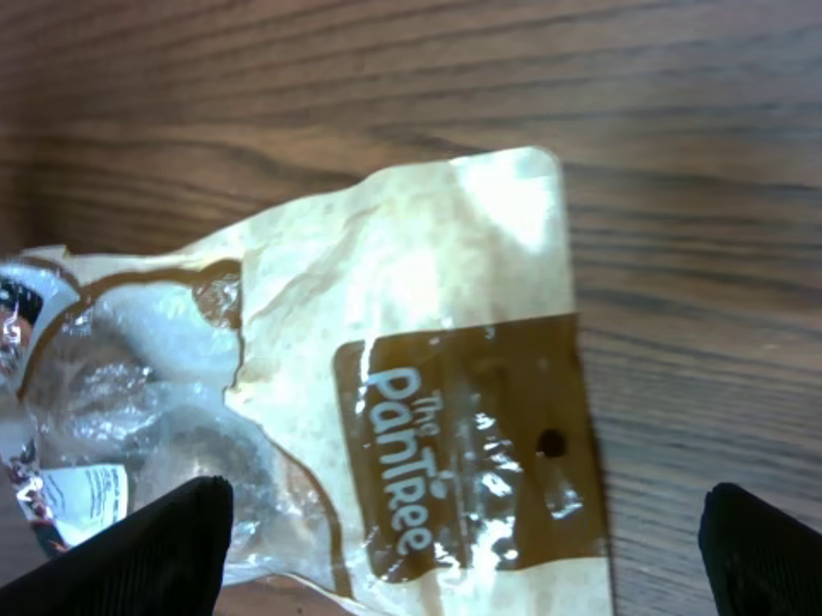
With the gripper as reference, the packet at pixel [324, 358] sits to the left.
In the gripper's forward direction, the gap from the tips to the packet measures seven centimetres.
